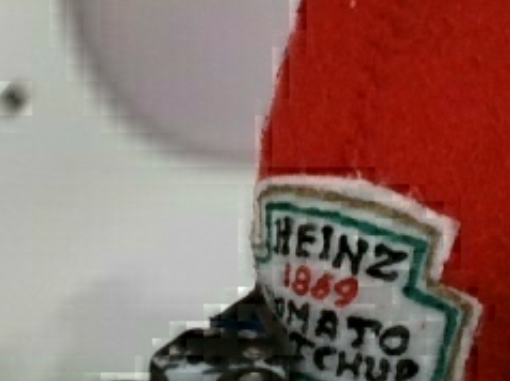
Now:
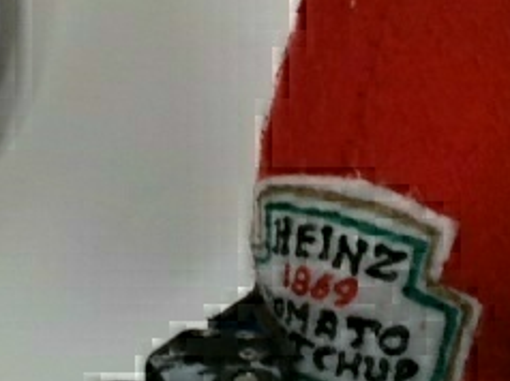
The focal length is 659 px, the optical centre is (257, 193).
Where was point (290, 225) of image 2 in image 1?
moved
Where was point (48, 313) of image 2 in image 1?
out of view
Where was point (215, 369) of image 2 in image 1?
on the gripper
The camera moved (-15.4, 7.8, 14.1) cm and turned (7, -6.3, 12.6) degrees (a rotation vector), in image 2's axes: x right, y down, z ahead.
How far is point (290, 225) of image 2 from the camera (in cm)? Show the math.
In image 1: it moved, so can't triangulate
Depth by eye: about 13.8 cm
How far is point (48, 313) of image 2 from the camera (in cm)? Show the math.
In image 1: out of view, so can't triangulate
Depth by eye: about 30.0 cm
